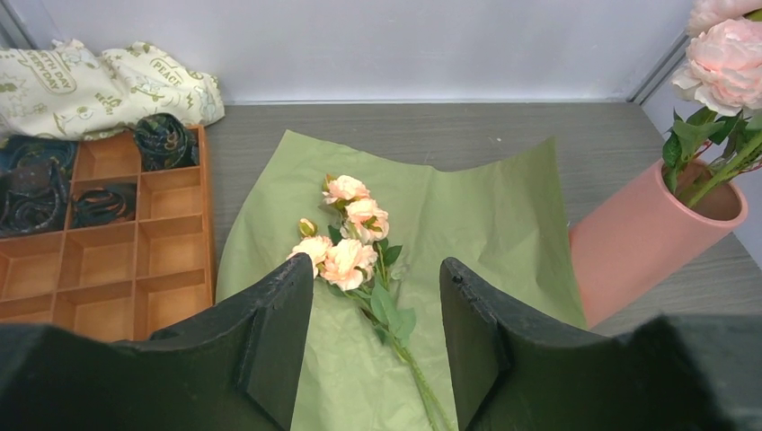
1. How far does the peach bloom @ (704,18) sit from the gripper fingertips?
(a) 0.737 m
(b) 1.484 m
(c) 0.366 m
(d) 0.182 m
(c) 0.366 m
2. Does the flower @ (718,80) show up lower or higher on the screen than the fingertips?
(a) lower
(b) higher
(b) higher
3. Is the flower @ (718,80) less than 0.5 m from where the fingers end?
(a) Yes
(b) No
(a) Yes
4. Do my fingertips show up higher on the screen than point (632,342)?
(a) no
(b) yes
(b) yes
